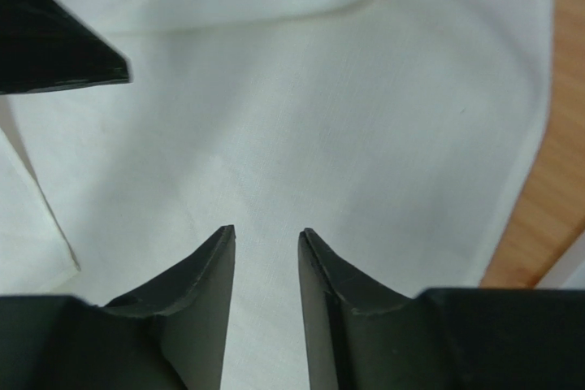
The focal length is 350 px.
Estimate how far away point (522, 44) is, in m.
0.21
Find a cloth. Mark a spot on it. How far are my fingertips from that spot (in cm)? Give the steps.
Where the fingertips would meet: pixel (264, 234), depth ≈ 14.9 cm
Cloth: pixel (346, 121), depth ≈ 24.3 cm
Ahead = object depth - fingertip depth = 24.3 - 14.9 = 9.4 cm
Right of the fingertips ≈ 5.6 cm
Down from the fingertips ≈ -6.7 cm
Distance = √(ahead² + right² + down²) = √(9.4² + 5.6² + (-6.7)²) = 12.8 cm
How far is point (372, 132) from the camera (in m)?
0.24
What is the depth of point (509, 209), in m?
0.21
